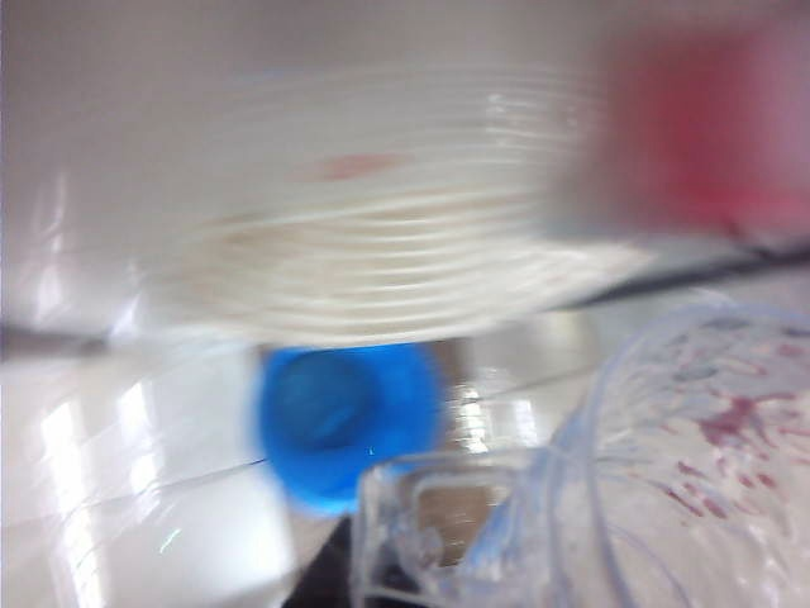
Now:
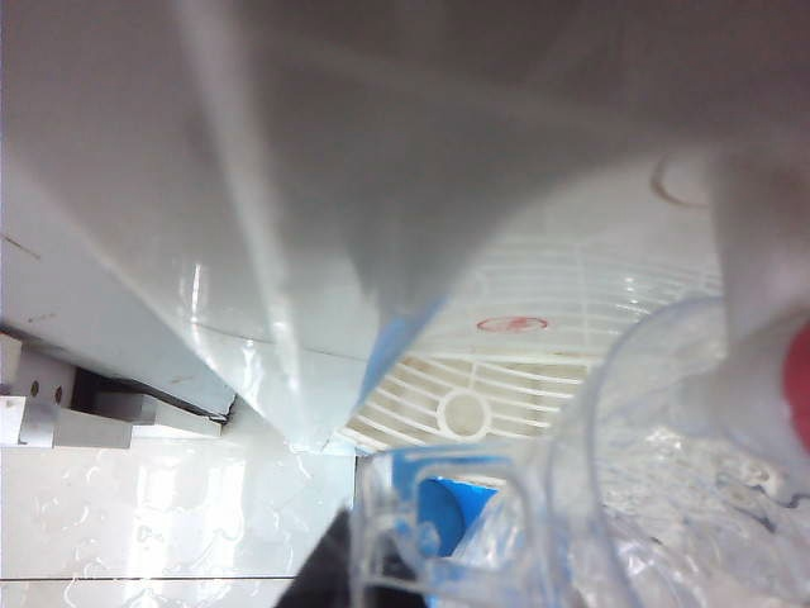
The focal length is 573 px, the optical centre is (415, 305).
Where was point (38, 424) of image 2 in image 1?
out of view
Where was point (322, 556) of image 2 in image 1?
on the gripper
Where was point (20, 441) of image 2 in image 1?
out of view
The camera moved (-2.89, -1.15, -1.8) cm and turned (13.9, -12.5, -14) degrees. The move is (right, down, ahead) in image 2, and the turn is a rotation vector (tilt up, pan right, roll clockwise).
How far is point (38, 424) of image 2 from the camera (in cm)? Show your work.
In image 1: out of view, so can't triangulate
Estimated depth ~ 28.2 cm
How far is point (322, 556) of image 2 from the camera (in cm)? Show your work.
In image 1: it moves with the camera, so can't triangulate
Estimated depth ~ 8.5 cm
